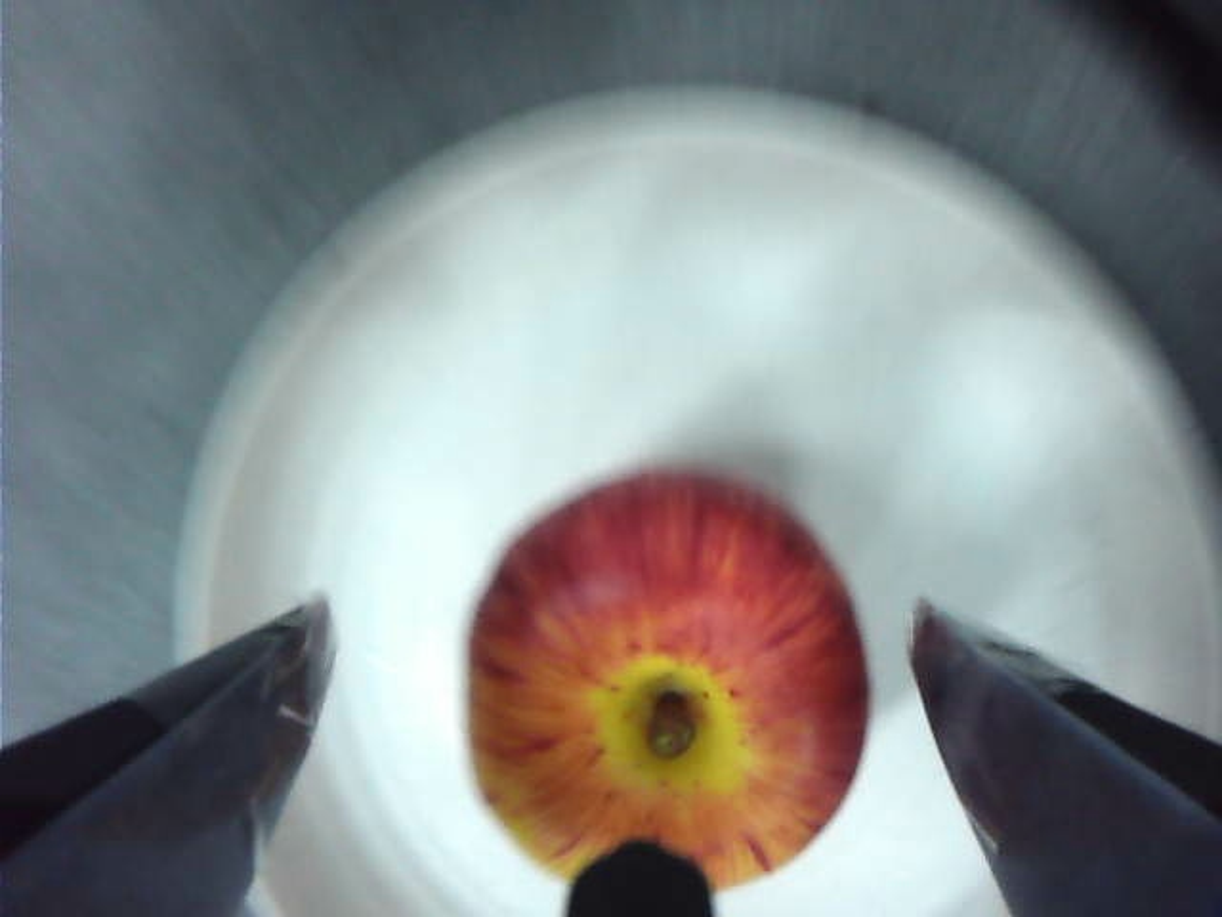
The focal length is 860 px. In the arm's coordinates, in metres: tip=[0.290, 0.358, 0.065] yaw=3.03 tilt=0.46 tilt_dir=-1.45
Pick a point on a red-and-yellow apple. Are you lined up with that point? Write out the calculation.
Red-and-yellow apple: pixel (667, 667)
Where the gripper would land: (625, 622)
Error right in the image ≈ 0.008 m
Error up in the image ≈ -0.005 m
Image right, in the arm's axes = (cos(yaw), sin(yaw)) = (cos(3.03), sin(3.03)) = (-0.994, 0.111)
Image up, in the arm's axes = (-sin(yaw), cos(yaw)) = (-0.111, -0.994)
Move = error right × image right + error up × image up = 0.008 × (-0.994, 0.111) + (-0.005) × (-0.111, -0.994) = (-0.007, 0.006) m
Goal = tip + move = (0.290, 0.358) + (-0.007, 0.006) = (0.283, 0.364) m
Length of the move = √((-0.007)² + 0.006²) = 0.009 m
Lined up (within 0.02 m)? 0.009 < 0.02, so yes
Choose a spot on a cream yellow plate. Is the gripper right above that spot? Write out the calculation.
Cream yellow plate: pixel (380, 381)
Where the gripper would land: (625, 622)
Error right in the image ≈ -0.062 m
Error up in the image ≈ 0.046 m
Image right, in the arm's axes = (cos(yaw), sin(yaw)) = (cos(3.03), sin(3.03)) = (-0.994, 0.111)
Image up, in the arm's axes = (-sin(yaw), cos(yaw)) = (-0.111, -0.994)
Move = error right × image right + error up × image up = -0.062 × (-0.994, 0.111) + 0.046 × (-0.111, -0.994) = (0.057, -0.053) m
Goal = tip + move = (0.290, 0.358) + (0.057, -0.053) = (0.347, 0.305) m
Length of the move = √(0.057² + (-0.053)²) = 0.078 m
Lined up (within 0.02 m)? 0.078 ≥ 0.02, so no
